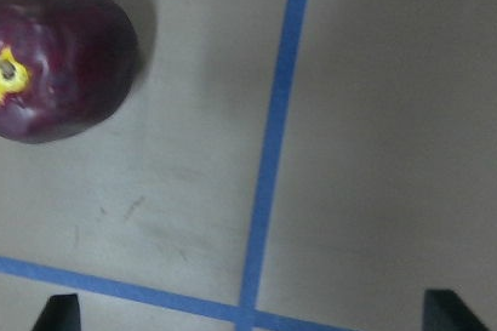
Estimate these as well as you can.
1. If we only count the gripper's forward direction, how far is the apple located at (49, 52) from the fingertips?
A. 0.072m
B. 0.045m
A.
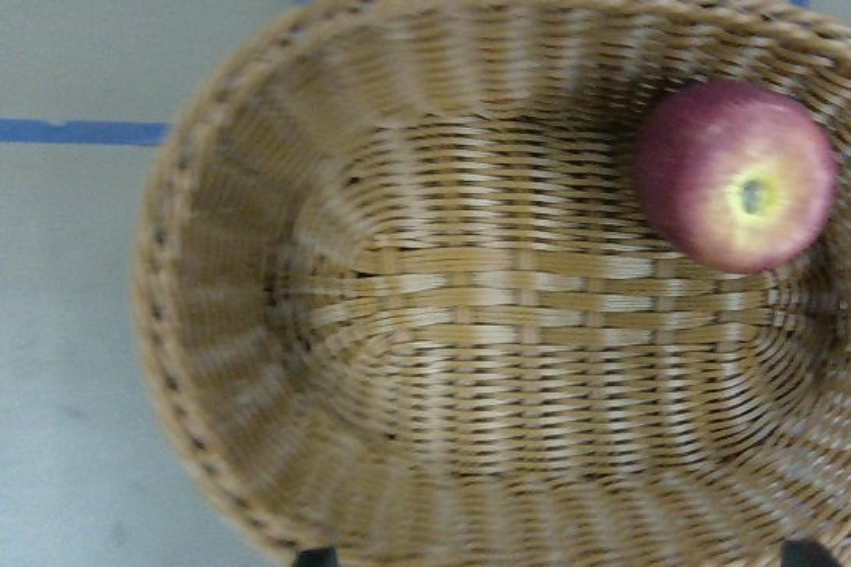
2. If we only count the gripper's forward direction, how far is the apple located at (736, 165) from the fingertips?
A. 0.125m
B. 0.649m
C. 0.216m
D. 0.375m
A.
